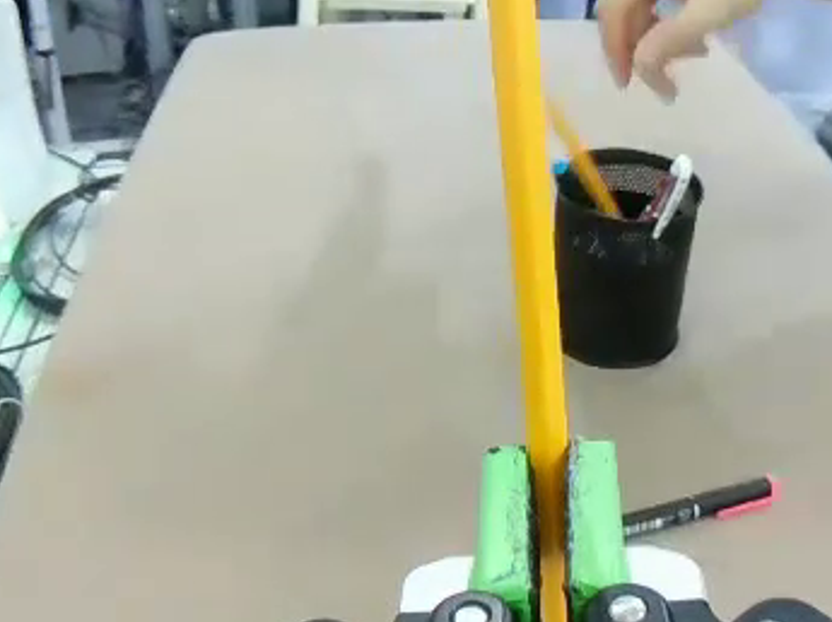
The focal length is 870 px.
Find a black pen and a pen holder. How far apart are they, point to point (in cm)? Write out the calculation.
Black pen: at (751, 495), depth: about 40.7 cm
Pen holder: at (618, 276), depth: about 45.3 cm
Offset in the image plane: about 12.3 cm
Depth offset = 45.3 - 40.7 = 4.6 cm
Straight-line distance = sqrt(offset in the image plane^2 + depth offset^2) = sqrt(12.3^2 + 4.6^2) = 13.1 cm
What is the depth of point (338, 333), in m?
0.496
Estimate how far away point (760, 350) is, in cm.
51.0
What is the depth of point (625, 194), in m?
0.504
